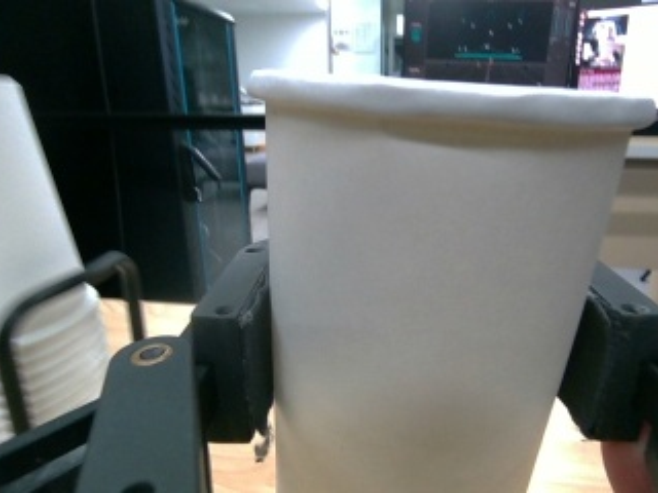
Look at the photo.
Which one is more in the foreground, the single white paper cup at pixel (430, 288) or the spot at (116, 226)?
The single white paper cup at pixel (430, 288)
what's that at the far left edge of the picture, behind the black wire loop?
a stack of white paper cups
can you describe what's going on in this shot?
a black gripper is holding a white paper cup right in front of the camera, over a light wood surface. more white cups are stacked in a black wire holder on the left. behind them there's a tall dark cabinet and some lit screens in what looks like an indoor workspace.
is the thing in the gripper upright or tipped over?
it's upright, with its rim at the top.
How far from the camera would you say the spot at (31, 54) is? [centimeters] Round it.
Around 117 centimetres
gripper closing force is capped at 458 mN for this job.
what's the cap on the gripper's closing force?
458 mN
